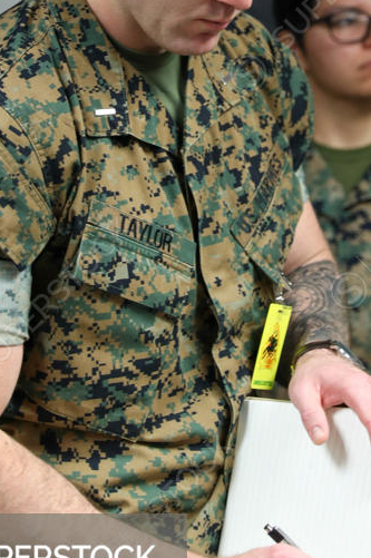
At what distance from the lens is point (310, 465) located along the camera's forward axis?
1218mm

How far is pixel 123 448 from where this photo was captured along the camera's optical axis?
1.29m

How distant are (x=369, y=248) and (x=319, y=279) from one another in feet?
2.70

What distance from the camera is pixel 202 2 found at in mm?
1208

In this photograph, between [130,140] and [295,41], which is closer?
[130,140]

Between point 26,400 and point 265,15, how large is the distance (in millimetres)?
1579

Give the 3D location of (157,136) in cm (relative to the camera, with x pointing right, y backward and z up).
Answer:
(-3, -130, 17)

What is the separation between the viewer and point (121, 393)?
4.17ft

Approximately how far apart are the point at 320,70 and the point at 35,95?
4.28ft

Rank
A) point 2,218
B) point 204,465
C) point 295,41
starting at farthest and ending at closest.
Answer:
point 295,41 → point 204,465 → point 2,218

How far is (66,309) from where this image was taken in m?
1.24

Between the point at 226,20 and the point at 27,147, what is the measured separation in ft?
0.89

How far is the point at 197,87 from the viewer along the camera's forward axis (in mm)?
1374

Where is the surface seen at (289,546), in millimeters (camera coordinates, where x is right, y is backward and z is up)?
(94, -1037, -242)

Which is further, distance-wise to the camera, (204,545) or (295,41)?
(295,41)

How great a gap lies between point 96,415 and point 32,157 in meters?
0.31

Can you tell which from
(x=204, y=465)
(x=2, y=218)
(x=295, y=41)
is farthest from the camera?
(x=295, y=41)

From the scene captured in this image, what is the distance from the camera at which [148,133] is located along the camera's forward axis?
129cm

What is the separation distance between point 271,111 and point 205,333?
34 centimetres

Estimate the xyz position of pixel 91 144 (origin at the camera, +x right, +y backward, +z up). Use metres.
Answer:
(-0.10, -1.23, 0.15)

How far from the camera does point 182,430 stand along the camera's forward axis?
1.31 m

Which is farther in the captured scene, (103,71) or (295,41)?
(295,41)

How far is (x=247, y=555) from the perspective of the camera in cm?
106
